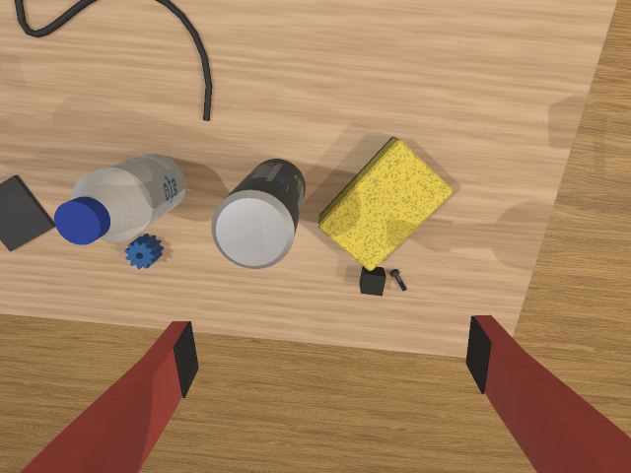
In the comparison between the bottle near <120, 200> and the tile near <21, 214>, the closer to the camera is the bottle.
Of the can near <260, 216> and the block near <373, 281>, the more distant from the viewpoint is the block.
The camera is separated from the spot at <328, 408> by 50 in.
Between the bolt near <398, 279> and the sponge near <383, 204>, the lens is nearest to the sponge.
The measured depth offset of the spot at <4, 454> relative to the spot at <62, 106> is 41 in.
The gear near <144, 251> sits 15 in from the camera.
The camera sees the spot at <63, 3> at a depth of 13 in.
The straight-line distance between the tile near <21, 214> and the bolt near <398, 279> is 15 in.
